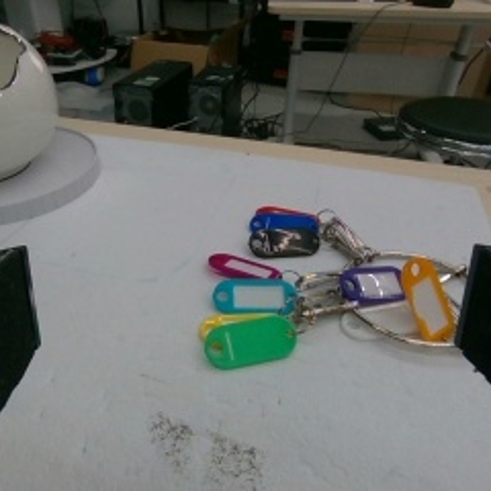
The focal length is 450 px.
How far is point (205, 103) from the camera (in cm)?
175.9
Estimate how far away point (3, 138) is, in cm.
31.0
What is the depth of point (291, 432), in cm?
19.0
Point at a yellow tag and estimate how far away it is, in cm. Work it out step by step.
Pixel: (422, 287)
Opposite edges: (412, 258), (443, 340)
Size in the image = √((443 - 412)² + (340 - 258)²) = 88 px
Physical size ≈ 4.5 cm
Distance = focal length · physical size / size in the image = 450 · 4.5 / 88 = 23.0 cm
